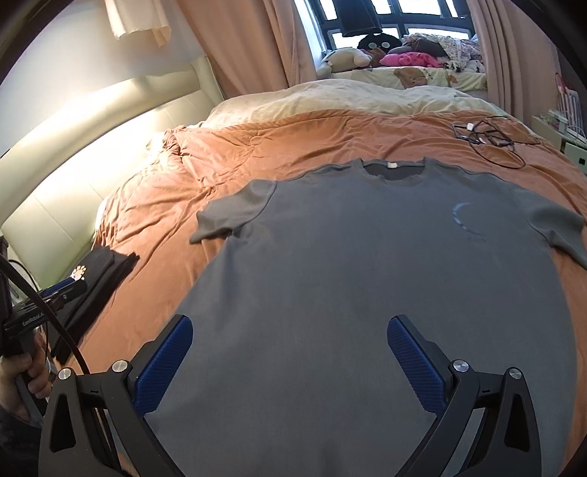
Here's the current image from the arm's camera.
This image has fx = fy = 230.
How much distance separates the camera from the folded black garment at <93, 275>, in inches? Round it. 19 inches.
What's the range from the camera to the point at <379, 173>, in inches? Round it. 20 inches.
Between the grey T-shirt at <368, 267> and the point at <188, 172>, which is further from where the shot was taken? The point at <188, 172>.
